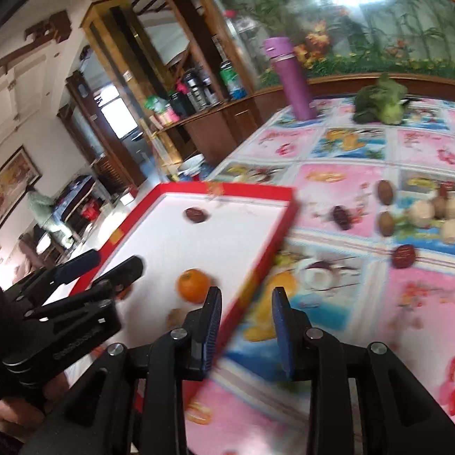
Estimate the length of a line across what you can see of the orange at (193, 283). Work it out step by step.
Actual size ≈ 3.0 cm
Endpoints: (185, 300), (200, 270)
Size in the image = √((200 − 185)² + (300 − 270)²) = 34 px
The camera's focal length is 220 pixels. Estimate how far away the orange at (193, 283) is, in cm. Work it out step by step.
Depth = focal length × actual size / size in the image = 220 × 3.0 / 34 = 19.4 cm
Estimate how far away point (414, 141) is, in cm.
24.6
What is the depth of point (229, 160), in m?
0.393
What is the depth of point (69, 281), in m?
0.148
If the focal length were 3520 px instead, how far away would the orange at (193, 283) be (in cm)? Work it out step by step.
Depth = focal length × actual size / size in the image = 3520 × 3.0 / 34 = 310.6 cm
